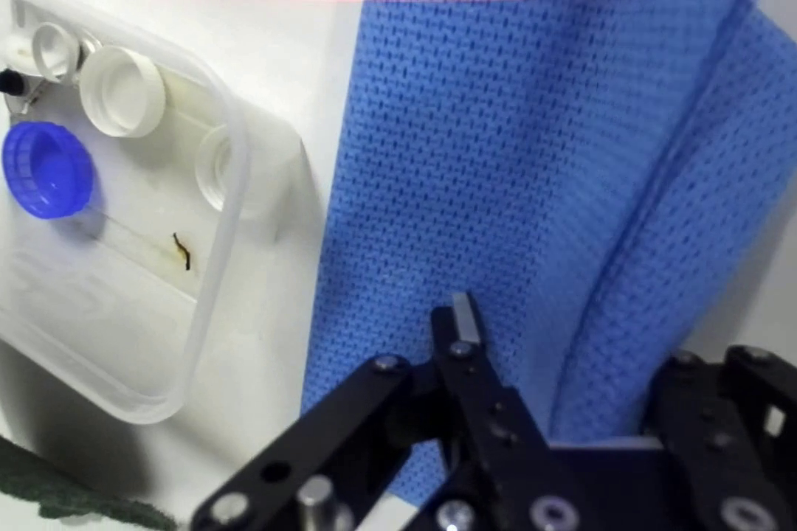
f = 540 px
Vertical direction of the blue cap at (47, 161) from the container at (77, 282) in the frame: up
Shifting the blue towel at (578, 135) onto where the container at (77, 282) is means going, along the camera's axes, 20.2 centimeters left, 4.3 centimeters down and 10.3 centimeters forward.
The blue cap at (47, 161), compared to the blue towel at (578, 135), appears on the left side in the image.
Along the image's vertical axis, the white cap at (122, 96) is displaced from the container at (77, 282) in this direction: up.
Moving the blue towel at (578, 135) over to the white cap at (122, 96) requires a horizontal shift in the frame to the left.
